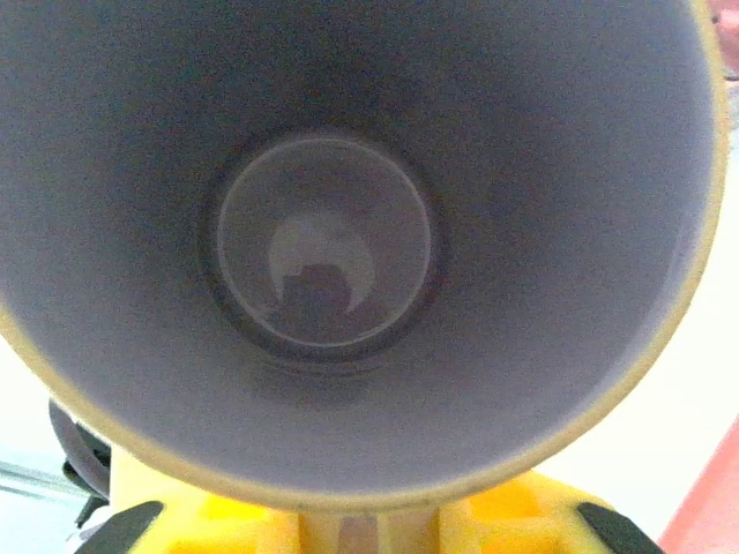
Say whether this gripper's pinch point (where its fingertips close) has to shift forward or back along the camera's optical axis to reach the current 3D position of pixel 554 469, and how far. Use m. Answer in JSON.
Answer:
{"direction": "forward", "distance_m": 0.354}

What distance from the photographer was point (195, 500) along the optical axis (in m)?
0.06

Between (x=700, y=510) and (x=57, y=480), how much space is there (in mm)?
812

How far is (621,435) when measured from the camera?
0.39 metres

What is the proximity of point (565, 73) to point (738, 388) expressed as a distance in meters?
0.35

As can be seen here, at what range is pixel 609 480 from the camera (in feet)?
1.26

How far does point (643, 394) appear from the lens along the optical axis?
0.38 m

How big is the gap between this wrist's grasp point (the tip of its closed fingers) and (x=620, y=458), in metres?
0.37

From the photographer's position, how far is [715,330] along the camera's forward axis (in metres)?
0.34

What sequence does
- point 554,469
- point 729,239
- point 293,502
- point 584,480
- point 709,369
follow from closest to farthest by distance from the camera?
point 293,502 → point 709,369 → point 729,239 → point 584,480 → point 554,469

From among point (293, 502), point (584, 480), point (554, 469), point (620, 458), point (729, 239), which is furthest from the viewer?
point (554, 469)

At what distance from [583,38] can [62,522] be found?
0.90m

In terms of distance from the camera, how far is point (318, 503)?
4.6 centimetres

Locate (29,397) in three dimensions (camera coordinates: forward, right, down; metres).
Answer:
(0.667, -0.504, 0.173)

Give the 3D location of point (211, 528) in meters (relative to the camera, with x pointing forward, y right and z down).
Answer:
(0.058, -0.020, 0.032)

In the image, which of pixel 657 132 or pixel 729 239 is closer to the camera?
pixel 657 132

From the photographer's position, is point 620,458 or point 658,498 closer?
point 658,498

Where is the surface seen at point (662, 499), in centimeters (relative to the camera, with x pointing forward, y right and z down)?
(33.2, 21.6, 16.1)

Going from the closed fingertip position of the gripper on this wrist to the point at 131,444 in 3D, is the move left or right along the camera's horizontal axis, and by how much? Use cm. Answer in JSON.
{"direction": "left", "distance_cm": 2.4}

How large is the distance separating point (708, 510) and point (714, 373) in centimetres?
9.5

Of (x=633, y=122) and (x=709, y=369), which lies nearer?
(x=633, y=122)

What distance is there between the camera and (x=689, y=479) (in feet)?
1.04

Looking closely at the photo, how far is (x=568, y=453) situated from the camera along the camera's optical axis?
43.9cm

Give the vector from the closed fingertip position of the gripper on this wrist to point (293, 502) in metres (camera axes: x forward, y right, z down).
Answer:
(-0.047, -0.008, -0.014)

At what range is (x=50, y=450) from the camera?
69.1cm

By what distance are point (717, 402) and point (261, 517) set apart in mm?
372
